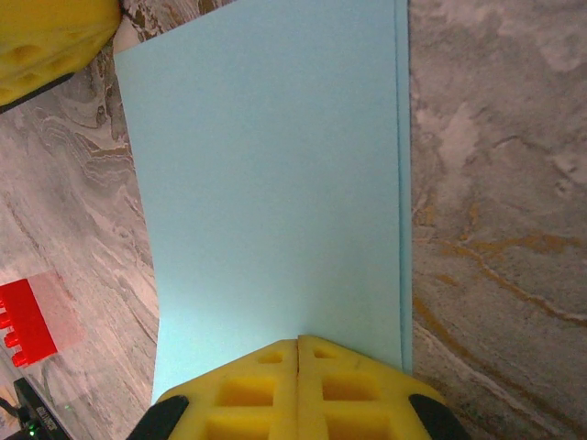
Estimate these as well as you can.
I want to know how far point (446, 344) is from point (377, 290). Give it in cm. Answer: 1.6
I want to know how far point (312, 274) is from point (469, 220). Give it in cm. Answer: 3.8
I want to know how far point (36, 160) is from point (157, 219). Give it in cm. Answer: 12.2
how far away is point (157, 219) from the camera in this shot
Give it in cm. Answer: 12.6
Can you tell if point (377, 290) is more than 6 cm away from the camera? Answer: Yes
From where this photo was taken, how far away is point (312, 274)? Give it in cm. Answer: 8.6
